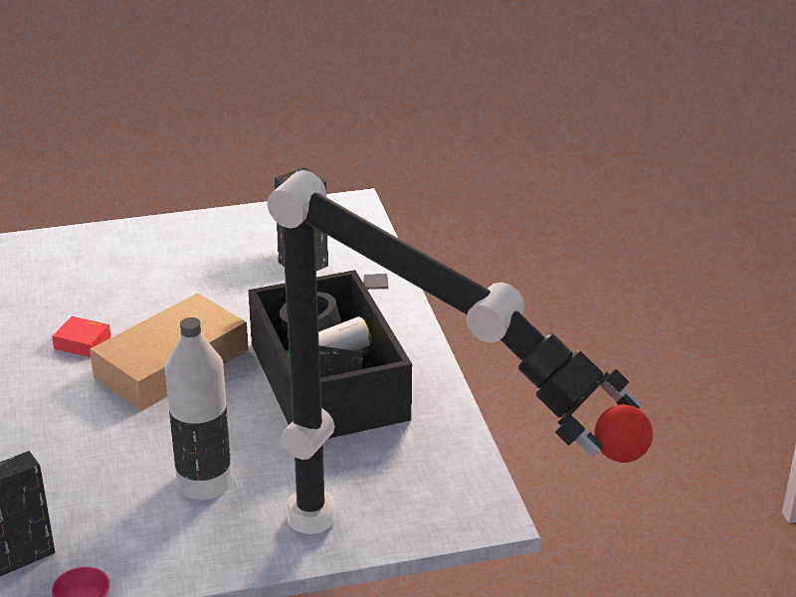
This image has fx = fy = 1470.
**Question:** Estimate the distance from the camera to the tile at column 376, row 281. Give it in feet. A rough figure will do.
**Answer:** 9 feet or so.

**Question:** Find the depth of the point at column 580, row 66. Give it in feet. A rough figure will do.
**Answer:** Looks like 18 feet.

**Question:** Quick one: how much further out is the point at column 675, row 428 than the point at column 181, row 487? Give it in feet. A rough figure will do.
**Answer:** Approximately 5 feet.

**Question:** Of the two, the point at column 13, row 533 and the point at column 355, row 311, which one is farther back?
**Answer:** The point at column 355, row 311.

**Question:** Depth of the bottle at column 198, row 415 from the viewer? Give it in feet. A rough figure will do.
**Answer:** It's about 7 feet away.

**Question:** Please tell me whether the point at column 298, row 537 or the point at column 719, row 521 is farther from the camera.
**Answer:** The point at column 719, row 521 is the farther one.

